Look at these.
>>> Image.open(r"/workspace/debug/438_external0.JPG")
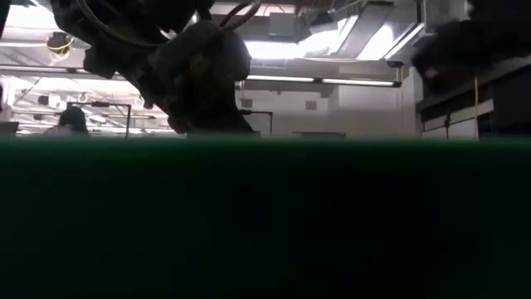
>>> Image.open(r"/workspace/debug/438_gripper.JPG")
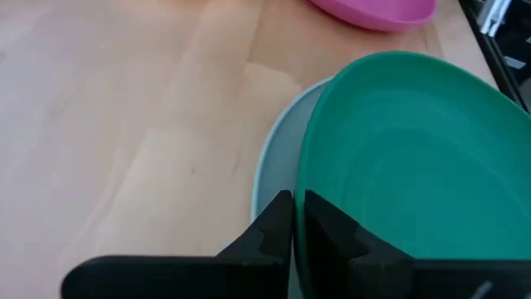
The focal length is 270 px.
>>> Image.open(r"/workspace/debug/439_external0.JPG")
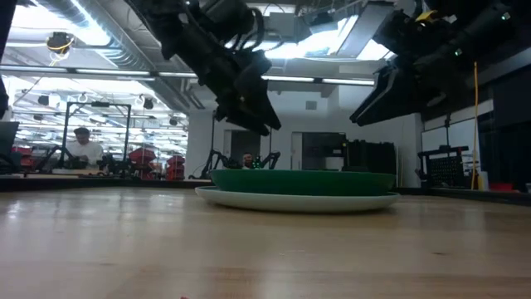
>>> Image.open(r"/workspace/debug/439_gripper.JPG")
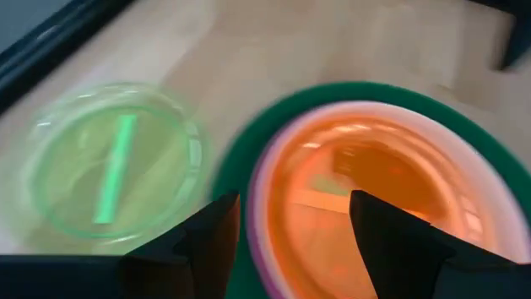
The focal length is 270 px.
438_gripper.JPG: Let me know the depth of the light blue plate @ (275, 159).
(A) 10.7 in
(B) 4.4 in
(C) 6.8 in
C
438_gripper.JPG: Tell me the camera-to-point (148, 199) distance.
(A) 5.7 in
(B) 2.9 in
A
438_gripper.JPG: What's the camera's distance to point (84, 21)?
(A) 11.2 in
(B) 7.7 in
B
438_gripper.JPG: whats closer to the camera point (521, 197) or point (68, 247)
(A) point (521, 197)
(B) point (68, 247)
B
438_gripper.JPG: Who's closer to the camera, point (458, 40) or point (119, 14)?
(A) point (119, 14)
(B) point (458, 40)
A
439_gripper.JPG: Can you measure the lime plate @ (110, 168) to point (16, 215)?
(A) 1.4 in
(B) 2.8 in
B
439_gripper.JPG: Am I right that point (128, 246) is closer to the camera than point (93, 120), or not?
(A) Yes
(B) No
A
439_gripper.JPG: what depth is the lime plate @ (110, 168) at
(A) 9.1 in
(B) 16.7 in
A
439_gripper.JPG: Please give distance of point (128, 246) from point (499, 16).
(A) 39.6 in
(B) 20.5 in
B
